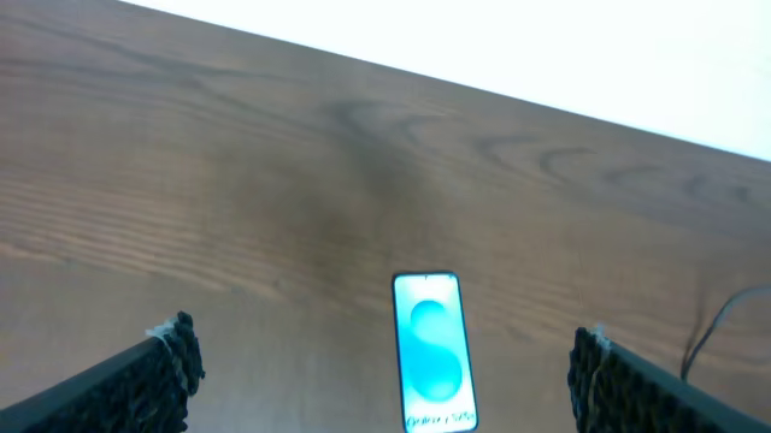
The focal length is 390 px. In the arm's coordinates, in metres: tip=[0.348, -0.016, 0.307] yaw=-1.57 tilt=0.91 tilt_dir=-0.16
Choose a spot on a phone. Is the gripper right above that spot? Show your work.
Phone: pixel (431, 342)
Where the gripper would land: (320, 386)
Gap right in the image ~ 0.110 m
Gap up in the image ~ 0.044 m
Image right, in the arm's axes = (cos(yaw), sin(yaw)) = (cos(-1.57), sin(-1.57)) = (0.001, -1.000)
Image up, in the arm's axes = (-sin(yaw), cos(yaw)) = (1.000, 0.001)
Move = gap right * image right + gap up * image up = 0.110 * (0.001, -1.000) + 0.044 * (1.000, 0.001) = (0.044, -0.110) m
Target = tip + move = (0.348, -0.016) + (0.044, -0.110) = (0.392, -0.126) m
Length of the move = sqrt(0.044**2 + (-0.110)**2) = 0.118 m
Lined up (within 0.02 m)? 0.118 >= 0.02, so no
